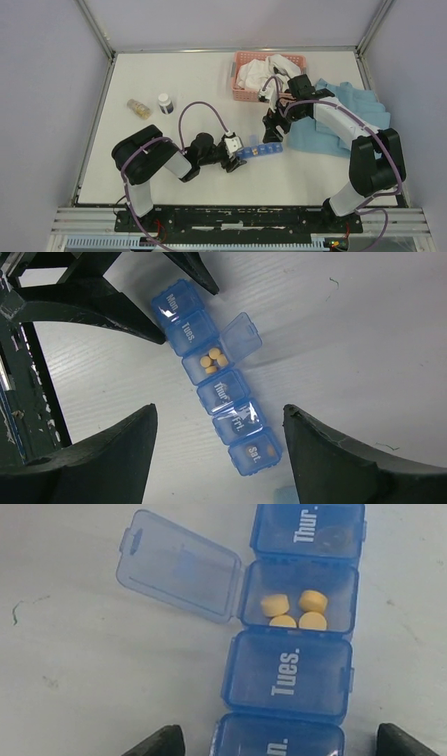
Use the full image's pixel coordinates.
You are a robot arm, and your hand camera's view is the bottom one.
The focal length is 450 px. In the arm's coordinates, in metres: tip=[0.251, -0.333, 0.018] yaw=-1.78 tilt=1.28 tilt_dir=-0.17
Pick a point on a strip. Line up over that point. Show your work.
Strip: at (296, 672)
Where the gripper would land: (278, 734)
Error right in the image ~ 0.007 m
Error up in the image ~ 0.014 m
Image right, in the arm's axes = (cos(yaw), sin(yaw)) = (cos(-1.78), sin(-1.78)) = (-0.208, -0.978)
Image up, in the arm's axes = (-sin(yaw), cos(yaw)) = (0.978, -0.208)
Move = error right * image right + error up * image up = 0.007 * (-0.208, -0.978) + 0.014 * (0.978, -0.208) = (0.012, -0.010) m
Target = tip + move = (0.251, -0.333) + (0.012, -0.010) = (0.263, -0.343) m
Length of the move = sqrt(0.012**2 + (-0.010)**2) = 0.016 m
Lined up already (within 0.02 m)? 0.016 < 0.02, so yes
